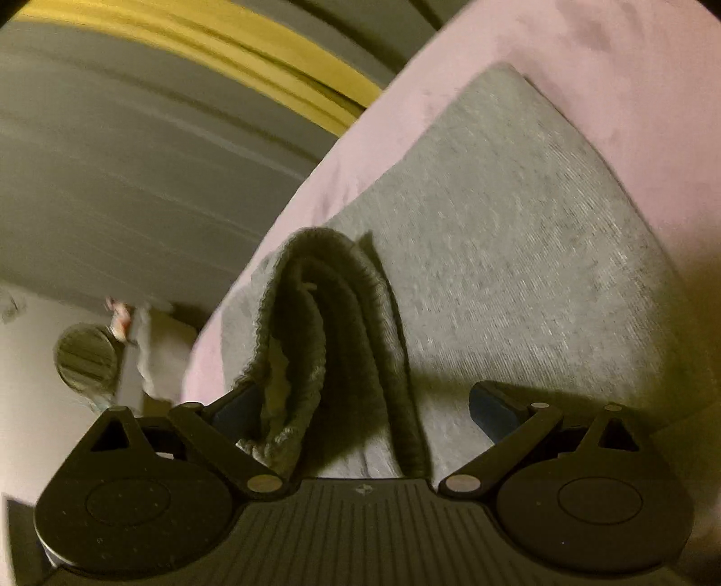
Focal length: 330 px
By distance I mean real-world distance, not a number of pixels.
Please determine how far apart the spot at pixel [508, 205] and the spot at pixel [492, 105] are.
around 2.9 in
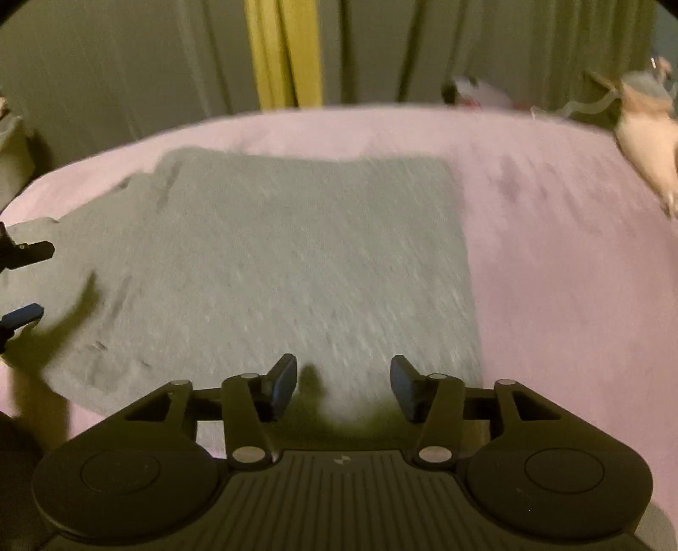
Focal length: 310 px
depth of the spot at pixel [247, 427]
around 2.6 in
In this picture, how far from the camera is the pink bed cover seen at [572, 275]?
around 7.7 in
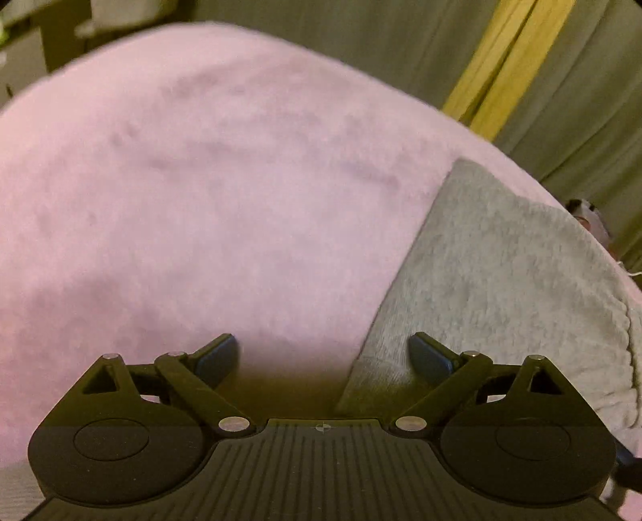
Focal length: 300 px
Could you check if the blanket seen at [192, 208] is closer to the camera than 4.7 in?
no
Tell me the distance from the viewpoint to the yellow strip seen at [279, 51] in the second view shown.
around 32.3 in
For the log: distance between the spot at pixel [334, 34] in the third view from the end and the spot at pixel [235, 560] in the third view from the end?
around 42.1 in
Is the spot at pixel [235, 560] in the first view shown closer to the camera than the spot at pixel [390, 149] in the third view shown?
yes
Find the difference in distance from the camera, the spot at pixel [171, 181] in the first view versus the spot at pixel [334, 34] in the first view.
around 12.2 in
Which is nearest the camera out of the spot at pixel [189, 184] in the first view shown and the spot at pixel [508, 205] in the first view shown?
the spot at pixel [508, 205] in the first view shown
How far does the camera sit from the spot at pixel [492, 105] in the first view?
around 6.5 in
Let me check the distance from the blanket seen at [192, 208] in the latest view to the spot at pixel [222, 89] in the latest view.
around 7.2 in
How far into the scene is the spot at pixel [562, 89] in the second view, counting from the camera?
around 31.4 in
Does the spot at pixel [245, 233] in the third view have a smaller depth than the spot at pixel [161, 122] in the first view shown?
yes
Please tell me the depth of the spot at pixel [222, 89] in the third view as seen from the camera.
around 11.1 in
